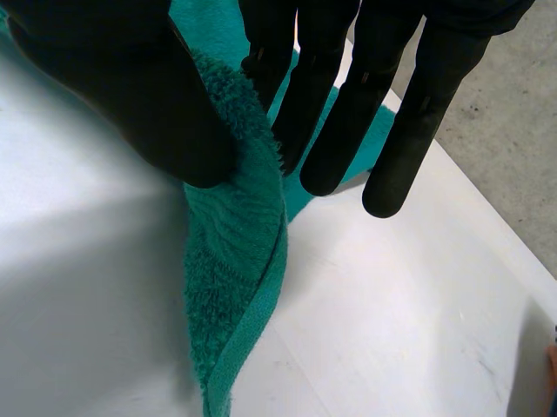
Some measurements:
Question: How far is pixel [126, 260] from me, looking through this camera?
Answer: It's 14.7 cm away.

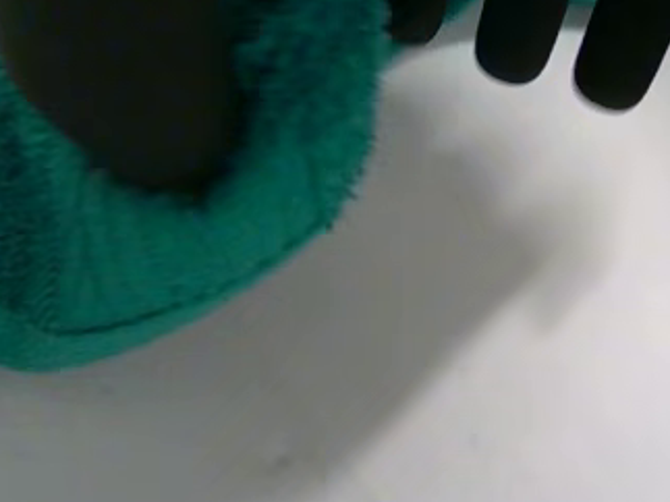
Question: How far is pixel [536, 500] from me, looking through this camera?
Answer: It's 15.7 cm away.

